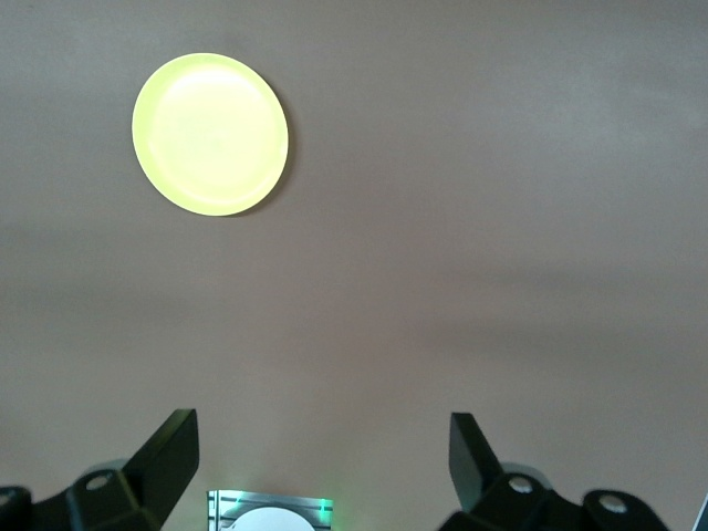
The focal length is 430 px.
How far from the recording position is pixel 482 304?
570mm

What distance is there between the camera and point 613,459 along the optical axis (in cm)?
63.1

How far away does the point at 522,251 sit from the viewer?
1.803 ft

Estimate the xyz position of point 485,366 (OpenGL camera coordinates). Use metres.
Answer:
(0.178, -0.138, -0.594)

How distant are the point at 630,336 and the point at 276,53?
1.916 ft

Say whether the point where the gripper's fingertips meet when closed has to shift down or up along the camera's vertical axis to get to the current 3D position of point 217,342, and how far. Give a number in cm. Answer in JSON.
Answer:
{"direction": "down", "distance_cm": 4.4}

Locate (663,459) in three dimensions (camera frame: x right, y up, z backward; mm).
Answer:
(455, -286, -630)

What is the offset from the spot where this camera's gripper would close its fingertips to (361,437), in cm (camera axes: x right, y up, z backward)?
(1.7, -19.0, -46.3)

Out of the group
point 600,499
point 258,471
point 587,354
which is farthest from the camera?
point 258,471

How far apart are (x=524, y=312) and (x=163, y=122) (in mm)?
517

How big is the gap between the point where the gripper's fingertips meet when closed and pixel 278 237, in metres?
0.408

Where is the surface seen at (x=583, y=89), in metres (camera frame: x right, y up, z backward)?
(0.265, 0.209, -0.496)

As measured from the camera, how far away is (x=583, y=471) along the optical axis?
0.637 m

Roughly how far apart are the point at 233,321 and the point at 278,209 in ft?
0.546

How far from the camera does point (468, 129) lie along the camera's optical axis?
0.511 meters

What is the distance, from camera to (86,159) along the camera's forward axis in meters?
0.526

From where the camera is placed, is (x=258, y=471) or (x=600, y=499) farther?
(x=258, y=471)

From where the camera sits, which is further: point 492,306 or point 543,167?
point 492,306

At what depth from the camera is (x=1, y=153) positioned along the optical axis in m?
0.525

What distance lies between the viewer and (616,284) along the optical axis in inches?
22.02

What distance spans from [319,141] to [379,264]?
17.2cm

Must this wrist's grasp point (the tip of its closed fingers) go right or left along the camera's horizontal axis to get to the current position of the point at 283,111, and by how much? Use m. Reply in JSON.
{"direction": "left", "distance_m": 0.076}

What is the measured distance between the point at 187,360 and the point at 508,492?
572mm

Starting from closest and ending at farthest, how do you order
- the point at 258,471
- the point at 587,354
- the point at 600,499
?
the point at 600,499, the point at 587,354, the point at 258,471

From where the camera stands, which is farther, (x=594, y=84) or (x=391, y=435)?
(x=391, y=435)

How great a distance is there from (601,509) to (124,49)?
1.962ft

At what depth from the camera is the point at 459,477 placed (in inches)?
5.22
